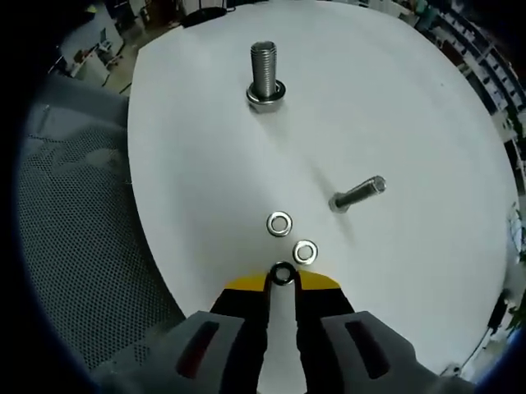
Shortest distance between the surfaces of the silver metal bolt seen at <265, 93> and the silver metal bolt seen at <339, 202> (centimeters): 9.2
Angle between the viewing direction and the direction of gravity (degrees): 13
